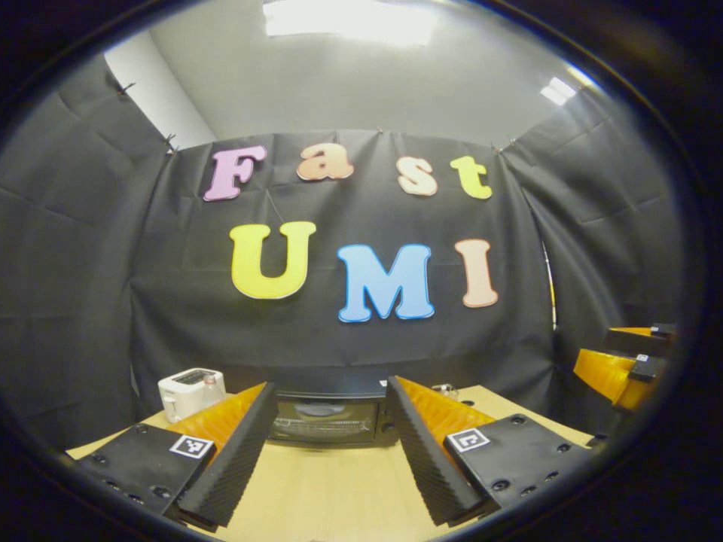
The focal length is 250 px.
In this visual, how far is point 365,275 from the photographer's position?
90.8 centimetres

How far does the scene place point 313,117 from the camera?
2.318 m

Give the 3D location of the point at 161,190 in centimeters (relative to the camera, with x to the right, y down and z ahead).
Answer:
(-101.9, -50.1, 86.9)

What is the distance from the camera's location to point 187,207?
0.903 m

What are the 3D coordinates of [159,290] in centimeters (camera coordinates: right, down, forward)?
(-84.0, 9.4, 74.6)

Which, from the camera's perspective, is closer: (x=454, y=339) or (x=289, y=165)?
(x=454, y=339)

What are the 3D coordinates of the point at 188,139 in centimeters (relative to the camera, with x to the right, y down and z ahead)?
(-183.3, -171.5, 178.0)

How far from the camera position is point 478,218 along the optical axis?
41.37 inches

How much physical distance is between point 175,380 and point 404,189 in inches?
47.61

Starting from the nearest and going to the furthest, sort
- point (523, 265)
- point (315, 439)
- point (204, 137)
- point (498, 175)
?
1. point (315, 439)
2. point (523, 265)
3. point (498, 175)
4. point (204, 137)

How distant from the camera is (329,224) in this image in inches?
37.48

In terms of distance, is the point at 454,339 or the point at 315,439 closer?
the point at 315,439

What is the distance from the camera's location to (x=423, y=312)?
89.1 centimetres

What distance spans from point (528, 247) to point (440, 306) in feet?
2.076

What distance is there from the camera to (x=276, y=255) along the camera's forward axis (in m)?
0.890

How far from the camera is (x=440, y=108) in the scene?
6.694 feet

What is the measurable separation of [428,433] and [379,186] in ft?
3.557

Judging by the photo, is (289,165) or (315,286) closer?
(315,286)

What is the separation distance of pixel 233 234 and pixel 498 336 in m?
1.239

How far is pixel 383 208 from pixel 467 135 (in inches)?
98.45

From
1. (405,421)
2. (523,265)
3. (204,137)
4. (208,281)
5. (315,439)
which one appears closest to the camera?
(405,421)

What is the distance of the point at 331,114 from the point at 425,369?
297.9 centimetres

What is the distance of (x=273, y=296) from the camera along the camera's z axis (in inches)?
33.04
